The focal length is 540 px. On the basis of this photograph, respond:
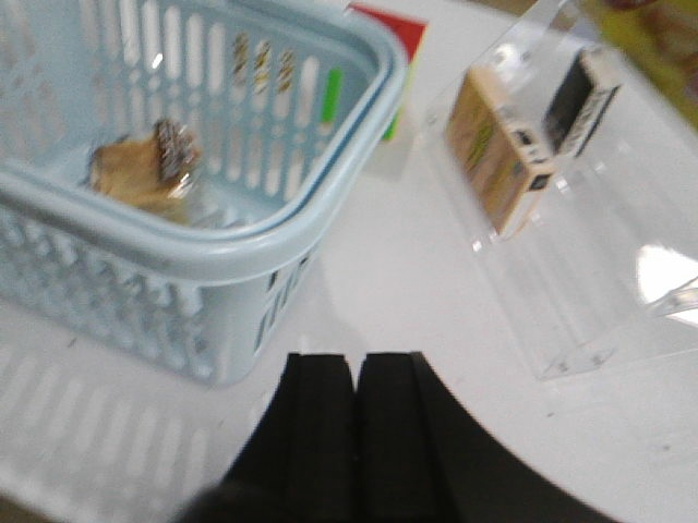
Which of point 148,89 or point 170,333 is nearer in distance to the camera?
point 170,333

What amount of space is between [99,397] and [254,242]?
21.5 cm

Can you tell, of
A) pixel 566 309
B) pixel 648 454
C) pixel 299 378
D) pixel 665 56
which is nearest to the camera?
pixel 299 378

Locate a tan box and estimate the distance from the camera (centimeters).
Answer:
[496, 147], 49.7 centimeters

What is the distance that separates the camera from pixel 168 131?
0.444 meters

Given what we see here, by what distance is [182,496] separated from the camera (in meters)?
0.335

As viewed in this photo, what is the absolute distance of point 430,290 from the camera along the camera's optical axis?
1.535 feet

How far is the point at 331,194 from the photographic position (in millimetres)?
262

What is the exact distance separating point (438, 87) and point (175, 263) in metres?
0.529

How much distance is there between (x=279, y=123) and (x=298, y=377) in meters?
0.344

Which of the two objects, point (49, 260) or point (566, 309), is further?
point (566, 309)

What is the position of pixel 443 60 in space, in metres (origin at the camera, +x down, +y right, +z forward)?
(-0.251, 0.130, 0.720)

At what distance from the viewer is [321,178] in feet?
0.873

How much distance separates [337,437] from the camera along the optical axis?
0.085 metres

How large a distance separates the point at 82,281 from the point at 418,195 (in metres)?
0.329

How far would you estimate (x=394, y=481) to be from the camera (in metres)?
0.078

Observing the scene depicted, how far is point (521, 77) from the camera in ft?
1.771

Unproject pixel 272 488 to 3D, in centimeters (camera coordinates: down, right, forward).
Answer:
(3.3, -1.0, 7.4)
